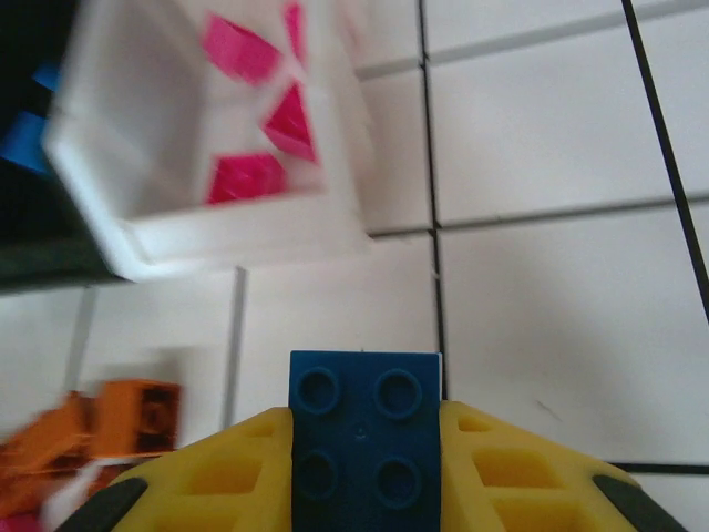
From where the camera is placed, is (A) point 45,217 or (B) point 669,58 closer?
(B) point 669,58

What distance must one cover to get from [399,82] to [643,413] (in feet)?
0.63

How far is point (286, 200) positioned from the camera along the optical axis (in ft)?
0.58

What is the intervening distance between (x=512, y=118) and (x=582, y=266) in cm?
8.0

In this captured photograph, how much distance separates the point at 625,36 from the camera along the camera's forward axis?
0.21m

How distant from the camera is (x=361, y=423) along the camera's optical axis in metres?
0.09

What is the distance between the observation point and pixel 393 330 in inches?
7.63

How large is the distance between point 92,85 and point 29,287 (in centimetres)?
11.0

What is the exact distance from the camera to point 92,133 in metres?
0.19

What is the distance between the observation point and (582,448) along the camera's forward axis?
159mm

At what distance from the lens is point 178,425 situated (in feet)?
0.68

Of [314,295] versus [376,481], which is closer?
[376,481]

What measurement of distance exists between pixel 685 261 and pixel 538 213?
5.7 cm

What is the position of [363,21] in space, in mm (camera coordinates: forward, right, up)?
(248, 6, 142)

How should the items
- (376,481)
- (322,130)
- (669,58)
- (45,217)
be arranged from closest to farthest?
(376,481) < (322,130) < (669,58) < (45,217)

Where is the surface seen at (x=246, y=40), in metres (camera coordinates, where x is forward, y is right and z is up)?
(0.237, -0.059, 0.125)

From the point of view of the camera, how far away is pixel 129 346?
0.23 m

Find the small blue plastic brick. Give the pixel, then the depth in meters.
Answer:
(365, 444), 0.084 meters

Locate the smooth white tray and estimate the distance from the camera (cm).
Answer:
(223, 237), 18.8 cm
